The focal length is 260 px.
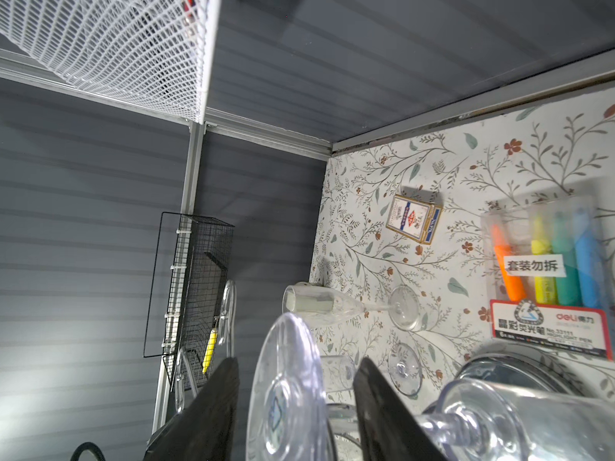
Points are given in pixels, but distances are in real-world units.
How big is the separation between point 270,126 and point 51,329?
28.35 inches

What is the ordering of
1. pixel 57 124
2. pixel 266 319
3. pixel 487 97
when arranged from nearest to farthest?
pixel 487 97, pixel 57 124, pixel 266 319

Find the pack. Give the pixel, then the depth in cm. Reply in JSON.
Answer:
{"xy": [548, 275], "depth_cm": 26.7}

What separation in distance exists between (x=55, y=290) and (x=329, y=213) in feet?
2.289

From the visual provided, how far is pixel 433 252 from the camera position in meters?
0.407

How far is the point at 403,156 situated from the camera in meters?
0.488

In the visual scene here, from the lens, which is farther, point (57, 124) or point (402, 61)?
point (57, 124)

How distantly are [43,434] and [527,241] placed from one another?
1052mm

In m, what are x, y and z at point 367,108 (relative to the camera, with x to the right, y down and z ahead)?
(0.116, -0.224, 0.503)

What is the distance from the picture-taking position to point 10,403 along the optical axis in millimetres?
584

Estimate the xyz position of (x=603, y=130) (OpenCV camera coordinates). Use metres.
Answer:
(0.278, -0.088, 0.253)

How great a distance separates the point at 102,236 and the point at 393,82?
0.708 m

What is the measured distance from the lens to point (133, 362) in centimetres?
67.8

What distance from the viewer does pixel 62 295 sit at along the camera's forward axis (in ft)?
1.962

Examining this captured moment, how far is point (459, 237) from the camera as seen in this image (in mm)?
371

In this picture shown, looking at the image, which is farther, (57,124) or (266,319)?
(266,319)

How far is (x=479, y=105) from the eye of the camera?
1.248ft

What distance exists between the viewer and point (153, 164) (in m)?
0.639
